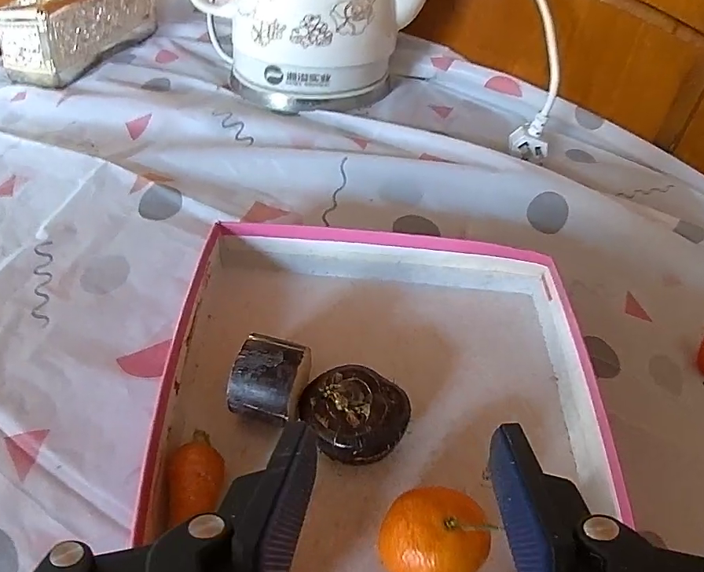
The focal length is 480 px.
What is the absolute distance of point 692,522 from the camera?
0.186 metres

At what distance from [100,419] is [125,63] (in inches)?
16.48

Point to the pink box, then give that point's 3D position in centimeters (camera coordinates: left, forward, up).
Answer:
(586, 381), at (-11.0, 20.6, -4.5)

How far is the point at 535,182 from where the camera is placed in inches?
12.53

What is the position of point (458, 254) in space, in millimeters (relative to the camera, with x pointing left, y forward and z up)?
(-58, 259, 18)

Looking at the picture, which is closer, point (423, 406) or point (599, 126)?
point (423, 406)

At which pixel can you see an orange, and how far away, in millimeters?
(434,538), 146 millimeters

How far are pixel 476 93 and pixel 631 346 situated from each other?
299 mm

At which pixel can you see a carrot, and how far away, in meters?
(195, 471), 0.166 meters

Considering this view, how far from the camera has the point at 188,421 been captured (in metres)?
0.198

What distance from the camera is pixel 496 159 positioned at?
0.330 meters

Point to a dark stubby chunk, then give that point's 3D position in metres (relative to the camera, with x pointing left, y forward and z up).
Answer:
(268,381), at (0.033, 0.183, -0.037)

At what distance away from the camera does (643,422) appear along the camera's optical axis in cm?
22.7

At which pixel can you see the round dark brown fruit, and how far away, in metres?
(356, 412), 0.188 metres

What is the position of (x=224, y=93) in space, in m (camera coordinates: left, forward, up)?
(0.121, 0.412, 0.177)

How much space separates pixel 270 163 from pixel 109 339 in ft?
0.538

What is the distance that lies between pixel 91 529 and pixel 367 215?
23.9 centimetres

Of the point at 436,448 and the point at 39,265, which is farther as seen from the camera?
the point at 39,265

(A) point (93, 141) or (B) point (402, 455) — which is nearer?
(B) point (402, 455)

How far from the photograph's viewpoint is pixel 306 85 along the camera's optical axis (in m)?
0.383

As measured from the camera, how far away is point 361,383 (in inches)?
7.75

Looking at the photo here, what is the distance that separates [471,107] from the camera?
44.0 cm

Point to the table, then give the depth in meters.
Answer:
(12, 247), 0.263 meters
